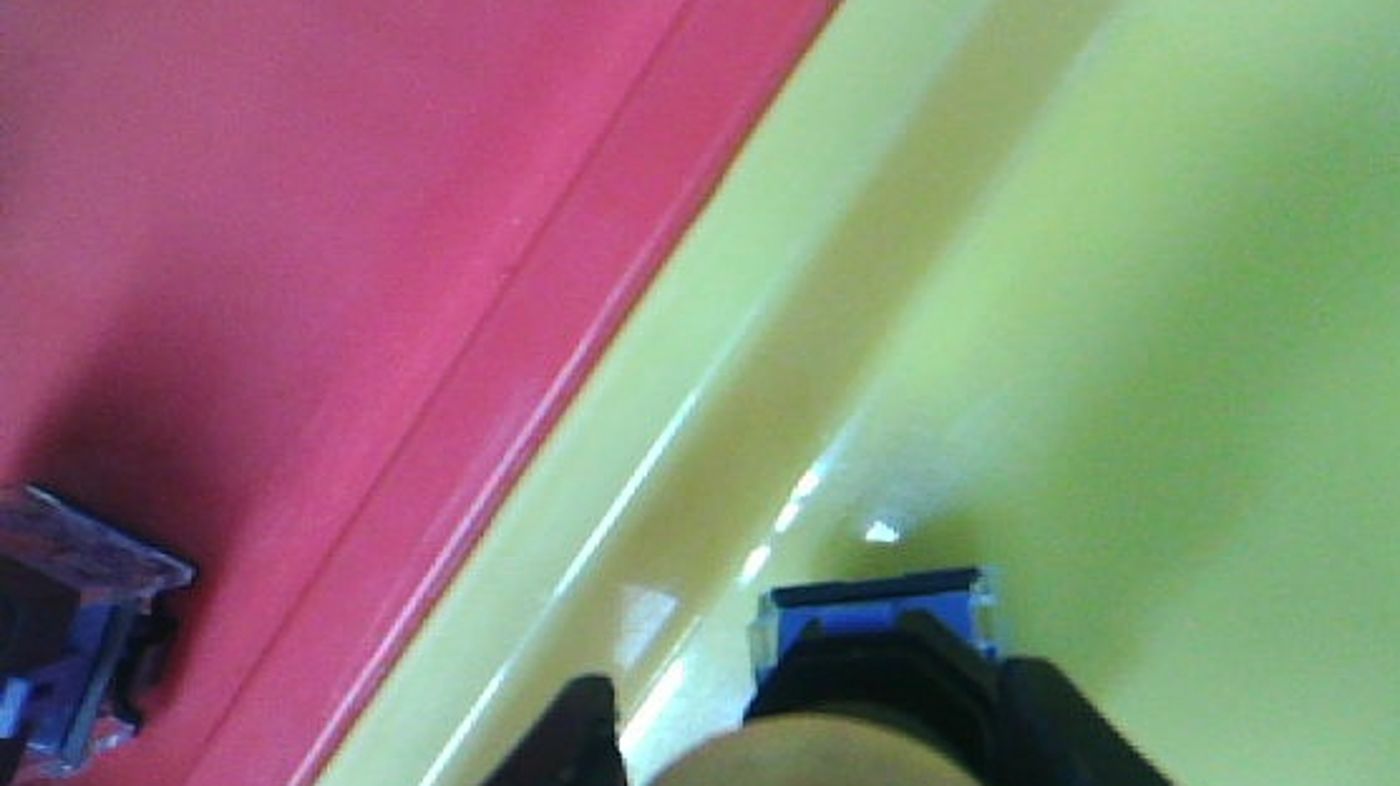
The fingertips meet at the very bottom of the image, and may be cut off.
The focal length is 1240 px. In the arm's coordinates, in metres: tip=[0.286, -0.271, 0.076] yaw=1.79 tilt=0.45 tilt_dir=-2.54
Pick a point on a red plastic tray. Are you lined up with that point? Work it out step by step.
Red plastic tray: pixel (366, 129)
Where the gripper would land: (830, 767)
Offset right in the image ≈ -0.076 m
Offset up in the image ≈ 0.081 m
Image right, in the arm's axes = (cos(yaw), sin(yaw)) = (cos(1.79), sin(1.79)) = (-0.217, 0.976)
Image up, in the arm's axes = (-sin(yaw), cos(yaw)) = (-0.976, -0.217)
Move = offset right * image right + offset up * image up = -0.076 * (-0.217, 0.976) + 0.081 * (-0.976, -0.217) = (-0.063, -0.092) m
Target = tip + move = (0.286, -0.271) + (-0.063, -0.092) = (0.223, -0.363) m
Length of the move = sqrt((-0.063)^2 + (-0.092)^2) = 0.112 m
Lined up (within 0.02 m)? 0.112 >= 0.02, so no
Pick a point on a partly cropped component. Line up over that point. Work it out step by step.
Partly cropped component: pixel (86, 631)
Where the gripper would land: (830, 767)
Offset right in the image ≈ -0.106 m
Offset up in the image ≈ 0.010 m
Image right, in the arm's axes = (cos(yaw), sin(yaw)) = (cos(1.79), sin(1.79)) = (-0.217, 0.976)
Image up, in the arm's axes = (-sin(yaw), cos(yaw)) = (-0.976, -0.217)
Move = offset right * image right + offset up * image up = -0.106 * (-0.217, 0.976) + 0.010 * (-0.976, -0.217) = (0.013, -0.106) m
Target = tip + move = (0.286, -0.271) + (0.013, -0.106) = (0.299, -0.377) m
Length of the move = sqrt(0.013^2 + (-0.106)^2) = 0.107 m
Lined up already (within 0.02 m)? 0.107 >= 0.02, so no
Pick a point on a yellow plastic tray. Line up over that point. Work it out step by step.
Yellow plastic tray: pixel (1149, 268)
Where the gripper would land: (830, 767)
Offset right in the image ≈ 0.035 m
Offset up in the image ≈ 0.056 m
Image right, in the arm's axes = (cos(yaw), sin(yaw)) = (cos(1.79), sin(1.79)) = (-0.217, 0.976)
Image up, in the arm's axes = (-sin(yaw), cos(yaw)) = (-0.976, -0.217)
Move = offset right * image right + offset up * image up = 0.035 * (-0.217, 0.976) + 0.056 * (-0.976, -0.217) = (-0.062, 0.022) m
Target = tip + move = (0.286, -0.271) + (-0.062, 0.022) = (0.224, -0.249) m
Length of the move = sqrt((-0.062)^2 + 0.022^2) = 0.066 m
Lined up already (within 0.02 m)? 0.066 >= 0.02, so no
